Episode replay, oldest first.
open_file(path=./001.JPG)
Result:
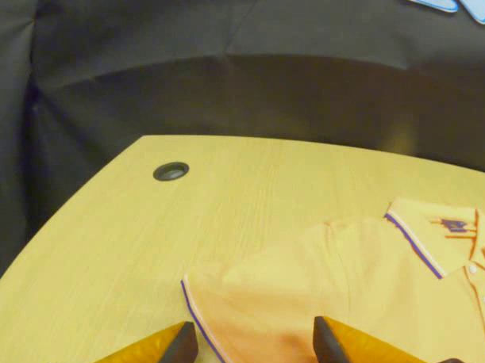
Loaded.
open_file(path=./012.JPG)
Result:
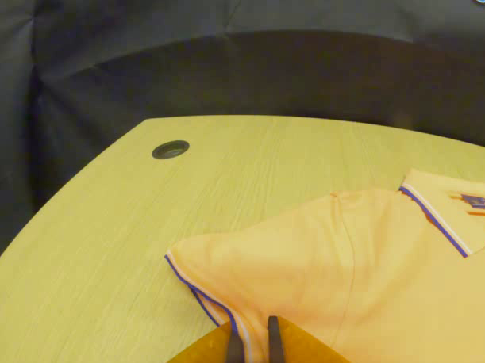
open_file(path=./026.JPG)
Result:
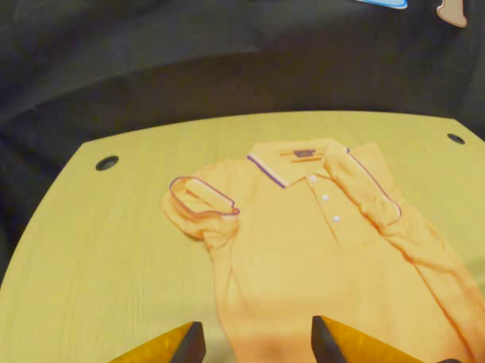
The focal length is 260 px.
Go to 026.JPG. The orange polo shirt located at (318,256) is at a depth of 0.28 metres.
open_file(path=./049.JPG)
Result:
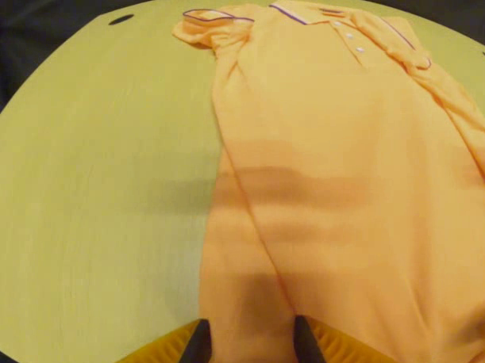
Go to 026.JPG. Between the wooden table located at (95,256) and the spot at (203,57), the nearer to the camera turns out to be the wooden table located at (95,256).
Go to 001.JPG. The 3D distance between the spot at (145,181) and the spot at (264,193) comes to 0.19 metres.
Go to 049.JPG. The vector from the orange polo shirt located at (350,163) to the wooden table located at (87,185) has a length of 0.22 metres.
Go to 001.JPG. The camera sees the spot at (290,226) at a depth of 0.28 metres.
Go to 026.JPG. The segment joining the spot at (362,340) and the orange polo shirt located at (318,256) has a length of 0.19 metres.
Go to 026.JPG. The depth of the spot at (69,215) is 0.42 metres.
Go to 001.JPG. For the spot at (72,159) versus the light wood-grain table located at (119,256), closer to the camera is the light wood-grain table located at (119,256).
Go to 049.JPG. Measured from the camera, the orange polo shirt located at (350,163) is 0.18 metres away.
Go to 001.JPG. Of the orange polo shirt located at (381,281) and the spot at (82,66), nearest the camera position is the orange polo shirt located at (381,281).
